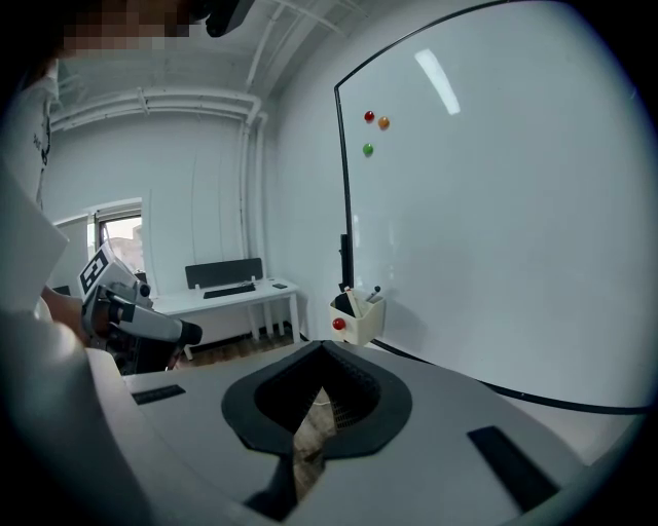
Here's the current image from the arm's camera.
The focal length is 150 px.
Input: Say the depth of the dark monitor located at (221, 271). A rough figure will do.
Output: Close to 1.41 meters.
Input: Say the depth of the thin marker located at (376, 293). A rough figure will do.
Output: Close to 0.37 meters.
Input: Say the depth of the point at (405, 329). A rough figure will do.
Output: Close to 0.34 meters.
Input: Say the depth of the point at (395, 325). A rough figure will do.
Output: Close to 0.36 meters.
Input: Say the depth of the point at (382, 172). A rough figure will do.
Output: Close to 0.33 meters.
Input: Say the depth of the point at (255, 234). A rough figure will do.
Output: Close to 1.67 meters.
